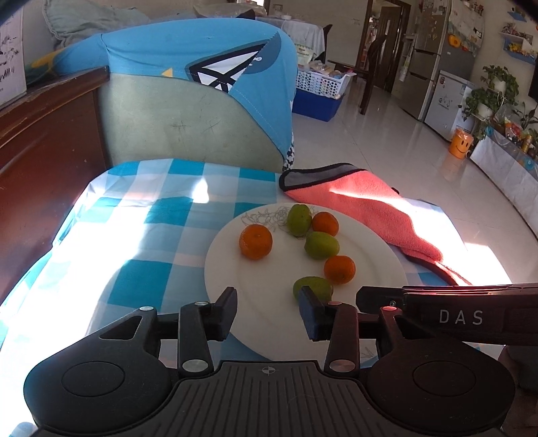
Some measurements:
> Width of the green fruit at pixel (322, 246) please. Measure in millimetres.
35 mm.
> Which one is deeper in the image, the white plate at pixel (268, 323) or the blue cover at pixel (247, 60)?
The blue cover.
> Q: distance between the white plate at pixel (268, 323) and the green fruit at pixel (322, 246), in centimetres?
9.6 cm.
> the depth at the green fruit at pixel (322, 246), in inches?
9.7 in.
